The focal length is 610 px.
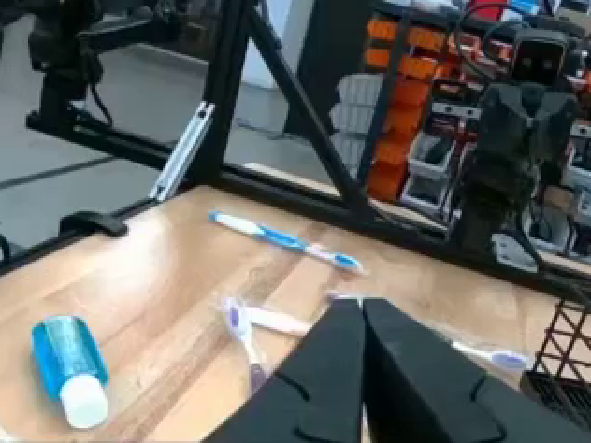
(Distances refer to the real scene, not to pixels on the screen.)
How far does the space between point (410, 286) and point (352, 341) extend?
57.6 cm

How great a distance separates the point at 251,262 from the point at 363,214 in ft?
0.71

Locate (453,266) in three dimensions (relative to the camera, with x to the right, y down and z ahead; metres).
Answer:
(0.196, 0.055, 0.744)

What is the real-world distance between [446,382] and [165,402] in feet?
1.09

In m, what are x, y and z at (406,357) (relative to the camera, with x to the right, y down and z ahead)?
(0.015, 0.018, 0.079)

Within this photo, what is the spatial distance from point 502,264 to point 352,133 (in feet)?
7.26

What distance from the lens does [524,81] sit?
0.58m

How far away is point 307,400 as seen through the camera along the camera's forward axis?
6.6cm

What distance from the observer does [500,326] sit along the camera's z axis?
23.87 inches

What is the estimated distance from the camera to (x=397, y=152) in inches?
107.57

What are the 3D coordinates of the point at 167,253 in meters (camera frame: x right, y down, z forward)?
(-0.124, 0.031, 0.583)

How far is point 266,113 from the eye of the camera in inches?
195.03

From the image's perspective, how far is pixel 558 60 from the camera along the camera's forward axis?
21.88 inches

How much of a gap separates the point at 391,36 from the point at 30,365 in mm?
2494

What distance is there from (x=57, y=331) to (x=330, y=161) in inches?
17.75

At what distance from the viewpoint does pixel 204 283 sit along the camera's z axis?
541mm

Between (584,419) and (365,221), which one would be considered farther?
(365,221)

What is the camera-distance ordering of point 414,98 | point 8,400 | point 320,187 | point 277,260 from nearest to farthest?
point 8,400, point 277,260, point 320,187, point 414,98

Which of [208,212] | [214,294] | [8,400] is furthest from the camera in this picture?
[208,212]

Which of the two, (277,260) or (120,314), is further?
(277,260)

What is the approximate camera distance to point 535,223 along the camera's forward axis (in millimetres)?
2308

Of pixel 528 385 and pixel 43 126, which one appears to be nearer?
pixel 528 385

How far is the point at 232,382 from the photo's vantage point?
409 millimetres
